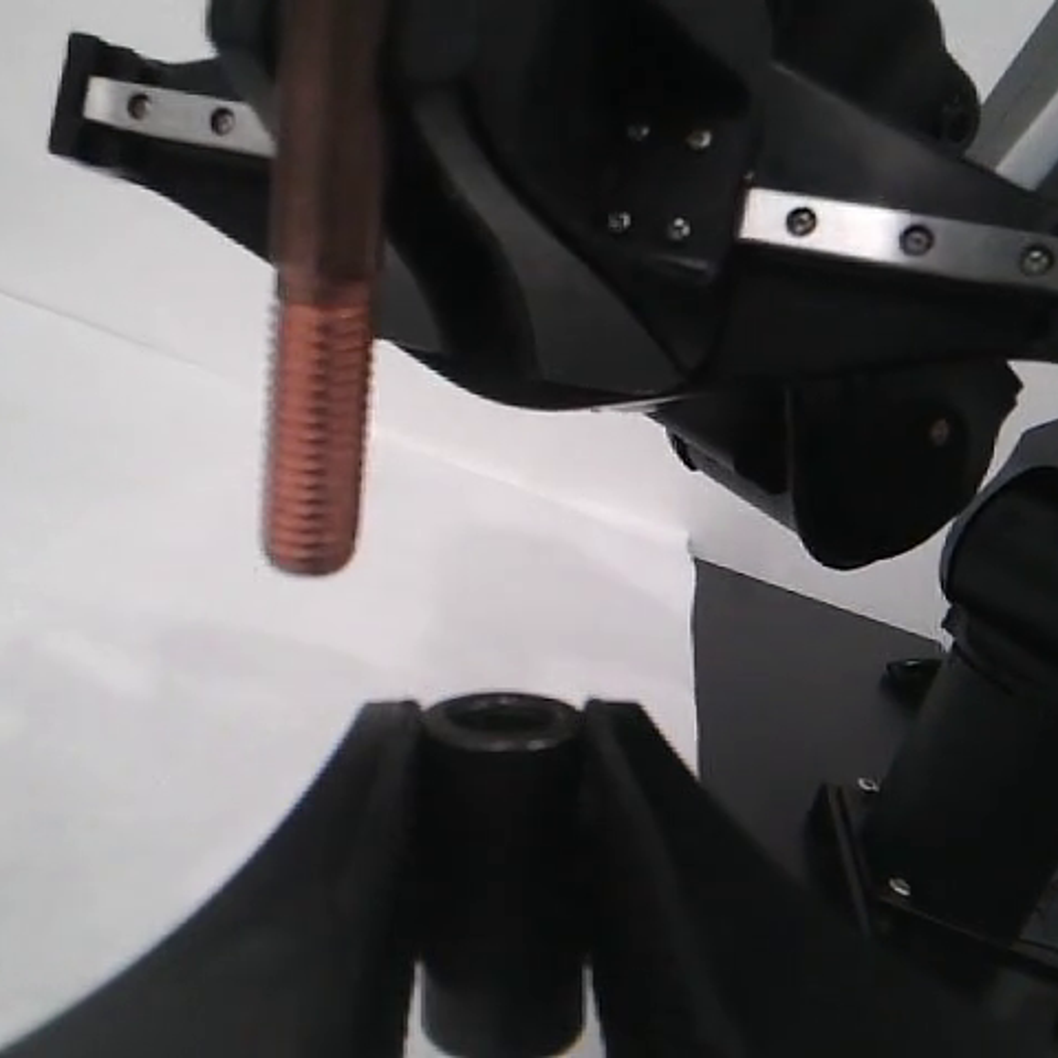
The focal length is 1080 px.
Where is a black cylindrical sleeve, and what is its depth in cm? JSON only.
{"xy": [499, 884], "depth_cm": 9.9}
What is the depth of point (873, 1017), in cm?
6.2
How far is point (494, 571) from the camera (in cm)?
58.6
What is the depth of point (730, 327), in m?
0.153
